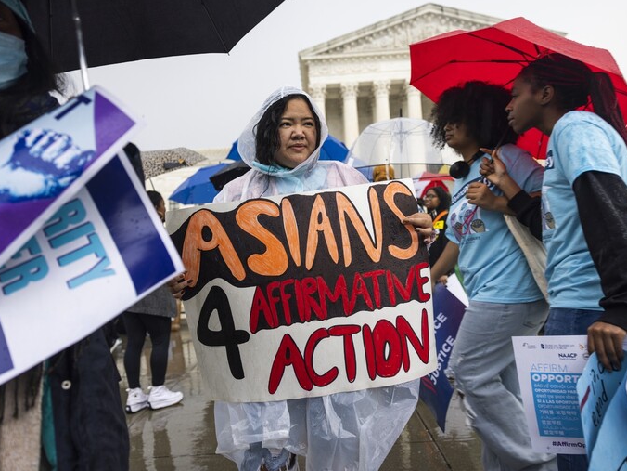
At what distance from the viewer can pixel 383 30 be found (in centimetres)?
4364

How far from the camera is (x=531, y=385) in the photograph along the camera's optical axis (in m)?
1.75

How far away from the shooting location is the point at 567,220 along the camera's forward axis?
1.84 m

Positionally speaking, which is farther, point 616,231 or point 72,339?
point 616,231

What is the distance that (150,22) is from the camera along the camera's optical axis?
1.93 meters

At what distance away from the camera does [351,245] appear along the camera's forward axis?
2.02 metres

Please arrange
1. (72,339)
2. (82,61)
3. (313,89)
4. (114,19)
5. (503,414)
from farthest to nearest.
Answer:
(313,89) > (503,414) > (114,19) > (82,61) > (72,339)

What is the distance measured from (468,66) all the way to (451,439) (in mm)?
2041

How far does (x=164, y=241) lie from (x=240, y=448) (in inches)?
45.9

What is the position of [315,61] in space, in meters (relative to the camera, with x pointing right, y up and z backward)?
(0.18, 13.17, -43.82)

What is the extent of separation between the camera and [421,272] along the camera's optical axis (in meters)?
2.05

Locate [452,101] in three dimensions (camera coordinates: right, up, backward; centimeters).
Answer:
(65, 62, -269)

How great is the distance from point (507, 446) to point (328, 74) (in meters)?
43.7

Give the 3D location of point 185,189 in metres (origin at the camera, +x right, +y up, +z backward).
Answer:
(-2.06, 0.73, -9.32)

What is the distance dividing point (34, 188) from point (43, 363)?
397mm

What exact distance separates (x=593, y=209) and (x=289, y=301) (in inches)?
39.0

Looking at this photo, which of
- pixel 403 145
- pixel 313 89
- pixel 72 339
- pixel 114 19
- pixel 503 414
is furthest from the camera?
pixel 313 89

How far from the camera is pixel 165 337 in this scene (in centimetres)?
433

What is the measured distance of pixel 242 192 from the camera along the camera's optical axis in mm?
2312

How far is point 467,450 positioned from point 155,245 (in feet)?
8.36

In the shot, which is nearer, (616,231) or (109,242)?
(109,242)

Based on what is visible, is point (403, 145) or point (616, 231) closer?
point (616, 231)

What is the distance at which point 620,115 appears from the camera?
1923mm
